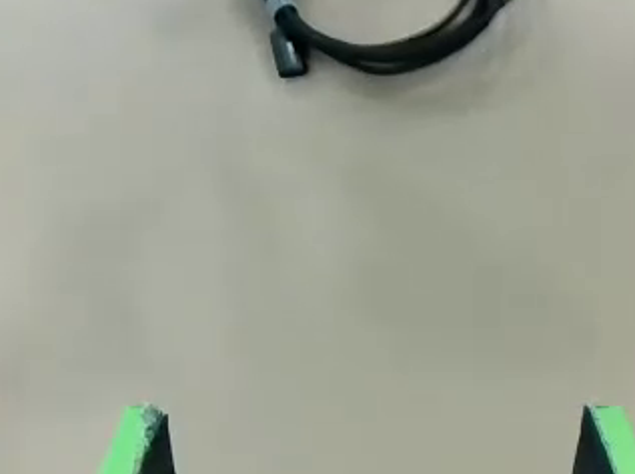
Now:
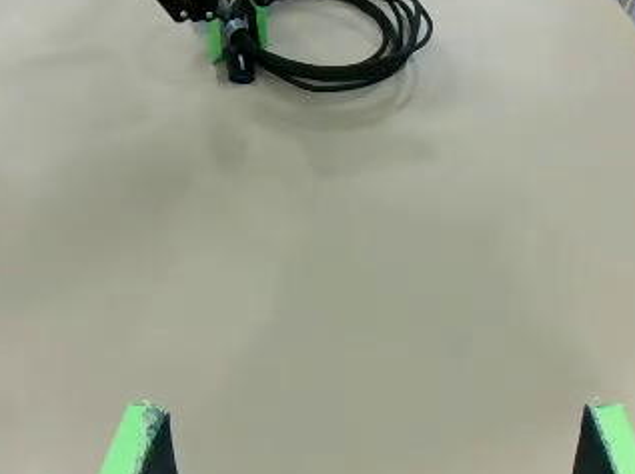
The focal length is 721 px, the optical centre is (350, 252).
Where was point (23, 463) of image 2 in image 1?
out of view
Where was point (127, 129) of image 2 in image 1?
[169, 164]
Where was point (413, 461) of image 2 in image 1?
out of view
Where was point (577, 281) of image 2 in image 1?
out of view
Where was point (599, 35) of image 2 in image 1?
out of view
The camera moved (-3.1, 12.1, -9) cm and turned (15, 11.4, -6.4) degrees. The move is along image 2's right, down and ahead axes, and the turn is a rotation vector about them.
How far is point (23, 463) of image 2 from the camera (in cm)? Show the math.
Same point in image 1: out of view, so can't triangulate
Depth ≈ 33.1 cm
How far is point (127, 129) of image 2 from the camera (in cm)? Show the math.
Same point in image 1: (169, 164)
Lens distortion: too large to triangulate
Depth ≈ 46.8 cm
